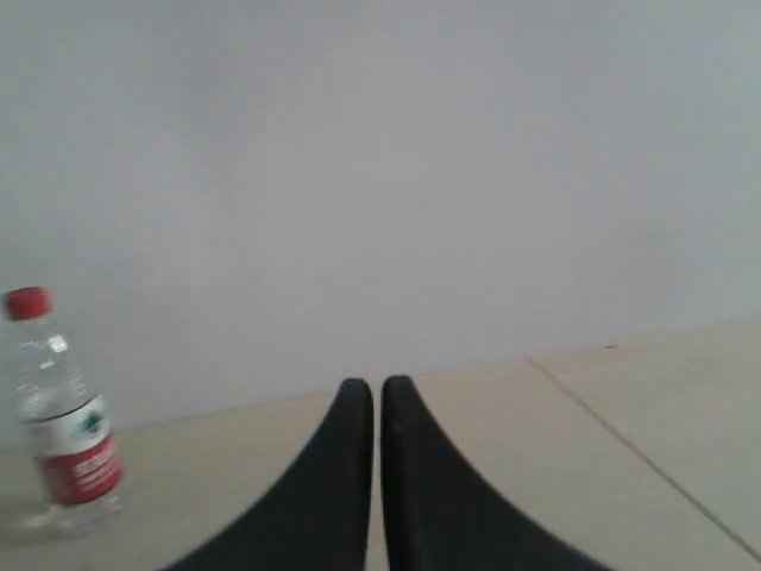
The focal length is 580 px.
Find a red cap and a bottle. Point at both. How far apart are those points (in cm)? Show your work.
Red cap: at (27, 302), depth ≈ 48.7 cm
Bottle: at (62, 415), depth ≈ 50.3 cm
Offset across the image ≈ 9.9 cm
Depth offset = 50.3 - 48.7 = 1.6 cm
Straight-line distance = √(offset across the image² + depth offset²) = √(9.9² + 1.6²) = 10.0 cm
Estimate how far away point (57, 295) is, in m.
0.632
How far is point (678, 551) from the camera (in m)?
0.474
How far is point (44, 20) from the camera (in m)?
0.551
